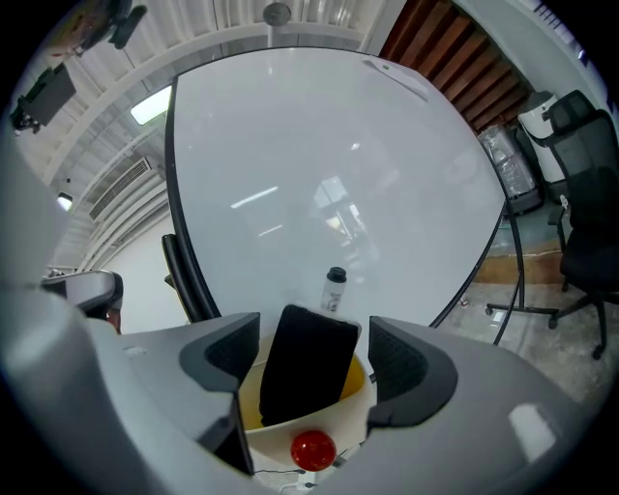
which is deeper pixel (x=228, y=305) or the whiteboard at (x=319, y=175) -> The whiteboard at (x=319, y=175)
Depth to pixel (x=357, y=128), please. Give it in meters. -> 0.227 m
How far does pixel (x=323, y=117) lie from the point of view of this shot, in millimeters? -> 218 mm
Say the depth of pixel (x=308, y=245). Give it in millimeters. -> 182 mm
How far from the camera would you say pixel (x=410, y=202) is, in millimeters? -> 228 mm
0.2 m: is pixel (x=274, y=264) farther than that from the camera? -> Nope
